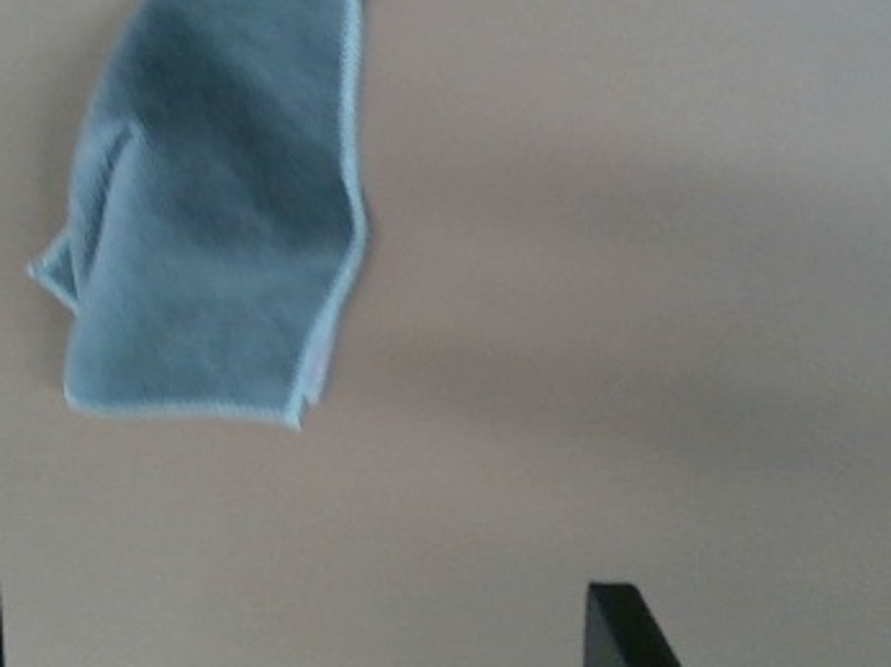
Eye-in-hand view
Taken left-right from the claw, the towel located at [222, 191] is located 1.9 in to the left.
Along the camera's viewing axis, the towel located at [222, 191] is 16.7 in out.
Measured in the wrist cam image, the towel located at [222, 191]'s vertical distance from the end effector's aim line is 2.0 in up.
